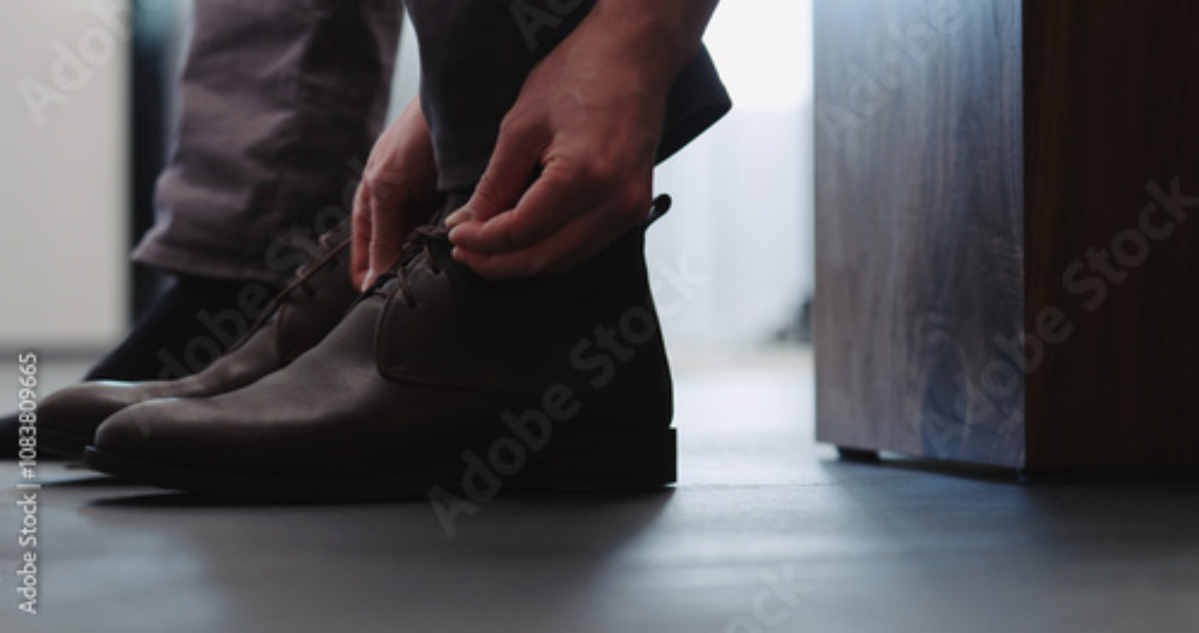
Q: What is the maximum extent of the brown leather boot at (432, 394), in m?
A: 0.289 meters or so.
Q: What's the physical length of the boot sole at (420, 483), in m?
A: Roughly 0.301 meters.
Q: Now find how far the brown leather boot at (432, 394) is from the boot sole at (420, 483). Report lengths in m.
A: roughly 0.044 meters
